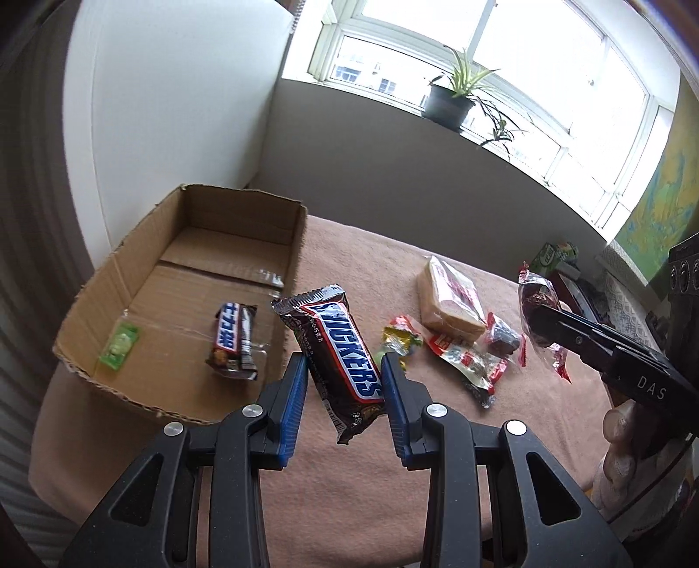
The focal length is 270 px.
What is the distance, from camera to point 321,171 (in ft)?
2.474

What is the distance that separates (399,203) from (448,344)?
62.7 cm

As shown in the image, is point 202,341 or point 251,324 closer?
point 202,341

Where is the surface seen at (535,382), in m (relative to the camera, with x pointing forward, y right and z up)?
(0.292, 0.268, -0.129)

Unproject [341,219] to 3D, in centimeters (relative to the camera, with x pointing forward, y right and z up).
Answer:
(86.3, -0.9, 23.4)

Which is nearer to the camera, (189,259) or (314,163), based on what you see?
(189,259)

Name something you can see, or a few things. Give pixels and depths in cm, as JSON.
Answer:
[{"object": "open cardboard box", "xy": [175, 210], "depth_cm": 26.6}, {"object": "small green packet", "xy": [120, 350], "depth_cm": 16.4}, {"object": "bagged bread slice", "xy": [450, 297], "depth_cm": 29.2}, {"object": "red-and-white packet", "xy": [468, 365], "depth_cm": 26.5}, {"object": "potted plant", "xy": [450, 101], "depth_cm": 57.9}, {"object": "pink tablecloth", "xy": [357, 488], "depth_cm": 16.1}]

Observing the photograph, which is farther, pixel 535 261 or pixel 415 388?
pixel 535 261

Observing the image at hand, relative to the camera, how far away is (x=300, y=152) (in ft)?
2.344

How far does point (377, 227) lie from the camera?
2.878ft

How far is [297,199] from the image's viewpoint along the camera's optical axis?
81.9 centimetres

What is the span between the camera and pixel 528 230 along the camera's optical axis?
83.6 cm

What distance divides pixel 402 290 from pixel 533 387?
0.767 feet

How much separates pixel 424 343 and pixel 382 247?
0.171 metres

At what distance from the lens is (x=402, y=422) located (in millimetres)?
68

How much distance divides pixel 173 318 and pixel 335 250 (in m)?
0.222

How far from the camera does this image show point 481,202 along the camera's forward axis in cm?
78.4

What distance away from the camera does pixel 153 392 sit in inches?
6.23
